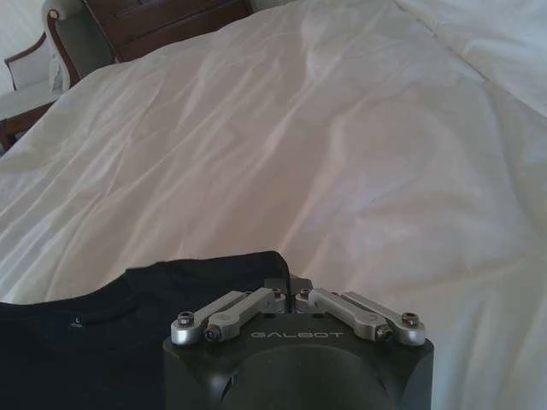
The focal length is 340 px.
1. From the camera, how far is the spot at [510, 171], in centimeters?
33.0 cm.
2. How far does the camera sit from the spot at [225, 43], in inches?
38.5 in.
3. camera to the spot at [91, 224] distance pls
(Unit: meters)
0.493 m.
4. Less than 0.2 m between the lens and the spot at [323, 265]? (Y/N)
N.
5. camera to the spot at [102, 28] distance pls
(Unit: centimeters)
251.3 cm.
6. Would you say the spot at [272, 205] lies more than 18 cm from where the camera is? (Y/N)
Y.
